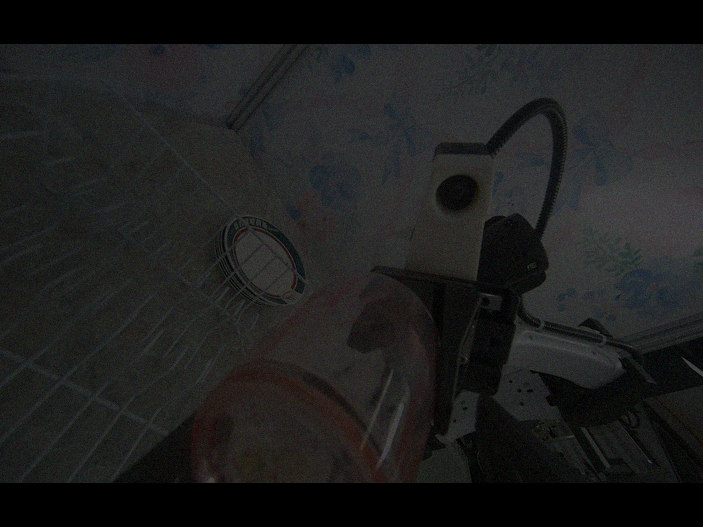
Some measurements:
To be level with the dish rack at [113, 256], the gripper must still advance eight inches.
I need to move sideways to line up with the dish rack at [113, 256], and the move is eleven inches to the left.
